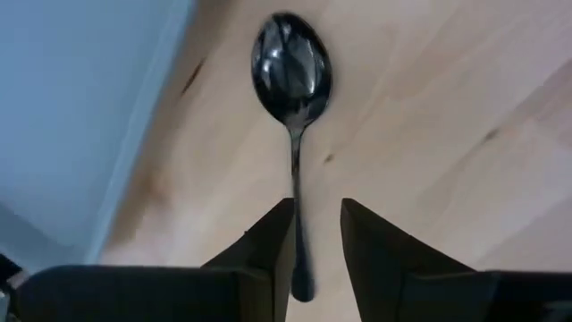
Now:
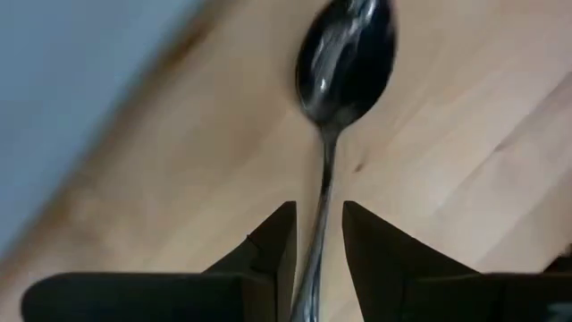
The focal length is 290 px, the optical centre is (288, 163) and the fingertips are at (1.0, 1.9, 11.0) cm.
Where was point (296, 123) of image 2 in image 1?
[270, 123]
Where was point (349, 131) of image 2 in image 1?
[314, 127]
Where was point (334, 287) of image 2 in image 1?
[325, 253]
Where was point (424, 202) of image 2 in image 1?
[402, 189]
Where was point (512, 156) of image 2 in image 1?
[510, 143]
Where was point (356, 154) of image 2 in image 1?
[324, 146]
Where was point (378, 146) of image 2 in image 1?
[345, 138]
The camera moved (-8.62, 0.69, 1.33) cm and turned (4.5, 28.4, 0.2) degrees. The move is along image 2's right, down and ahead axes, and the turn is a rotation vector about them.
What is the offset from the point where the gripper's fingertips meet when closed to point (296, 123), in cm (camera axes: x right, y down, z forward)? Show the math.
Same point in image 1: (270, 123)
Lens distortion: small
Without the rotation = (270, 123) rotated by (-4.5, -28.4, -0.2) degrees = (108, 142)
Parallax in x = 108 - 296 = -188 px
Pixels from centre = 108 - 288 = -180 px
Depth = (focal length · move right - pixels from centre · move ahead) / parallax = (290 · (-8.62) - (-180) · 1.33) / (-188) = (-2499.8 - (-239.4)) / (-188) = -2260.4 / (-188) = 12.0 cm
Right of the camera = (x - centre x) · depth / focal length = (296 - 288) · 12.0 / 290 = 0.3 cm
Down from the camera = (y - centre y) · depth / focal length = (123 - 163) · 12.0 / 290 = -1.7 cm
From the fingertips = (right, down, depth) - fingertips = (0.3, -1.7, 12.0) - (1.0, 1.9, 11.0) = (-0.7, -3.6, 1.0) cm
Between the fingers? no
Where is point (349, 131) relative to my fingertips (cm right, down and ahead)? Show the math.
Same point in image 1: (314, 127)
Lens distortion: small
Without the rotation = (314, 127) rotated by (-4.5, -28.4, -0.2) degrees = (163, 149)
Parallax in x = 163 - 349 = -186 px
Pixels from centre = 163 - 288 = -125 px
Depth = (focal length · move right - pixels from centre · move ahead) / parallax = (290 · (-8.62) - (-125) · 1.33) / (-186) = (-2499.8 - (-166.25)) / (-186) = -2333.55 / (-186) = 12.5 cm
Right of the camera = (x - centre x) · depth / focal length = (349 - 288) · 12.5 / 290 = 2.6 cm
Down from the camera = (y - centre y) · depth / focal length = (131 - 163) · 12.5 / 290 = -1.4 cm
From the fingertips = (right, down, depth) - fingertips = (2.6, -1.4, 12.5) - (1.0, 1.9, 11.0) = (1.6, -3.3, 1.5) cm
Between the fingers? no
